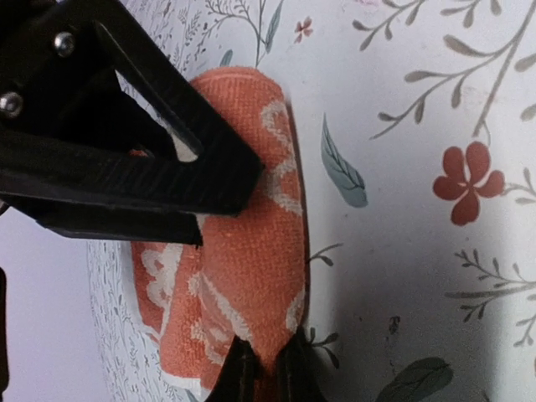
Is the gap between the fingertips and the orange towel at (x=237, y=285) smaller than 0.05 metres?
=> yes
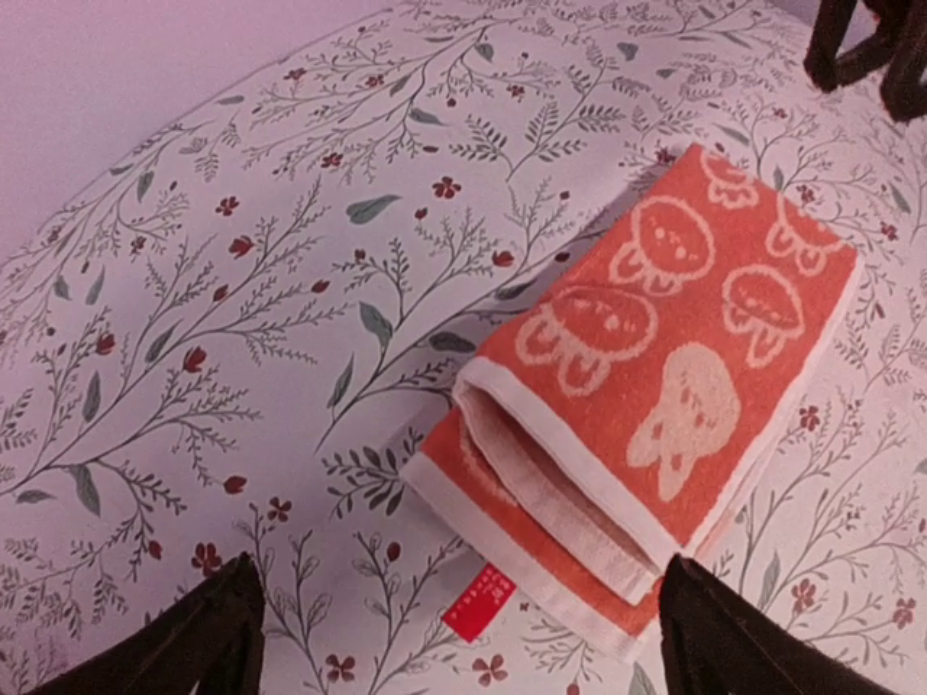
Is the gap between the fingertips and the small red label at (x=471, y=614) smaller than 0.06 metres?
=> no
